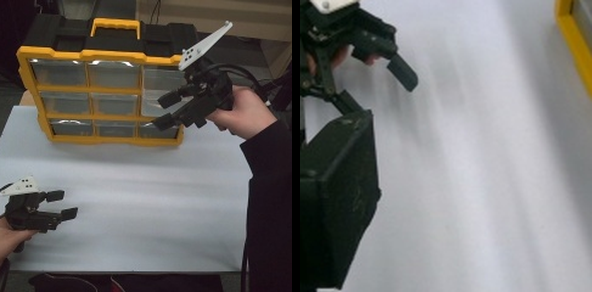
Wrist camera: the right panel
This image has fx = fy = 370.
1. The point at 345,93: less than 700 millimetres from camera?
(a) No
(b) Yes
(b) Yes
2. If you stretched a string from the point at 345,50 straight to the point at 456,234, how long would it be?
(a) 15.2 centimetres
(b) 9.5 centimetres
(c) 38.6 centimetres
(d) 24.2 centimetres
(d) 24.2 centimetres
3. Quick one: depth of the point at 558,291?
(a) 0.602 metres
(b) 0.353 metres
(b) 0.353 metres
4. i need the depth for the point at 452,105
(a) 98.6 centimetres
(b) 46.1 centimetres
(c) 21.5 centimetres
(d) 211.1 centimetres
(b) 46.1 centimetres
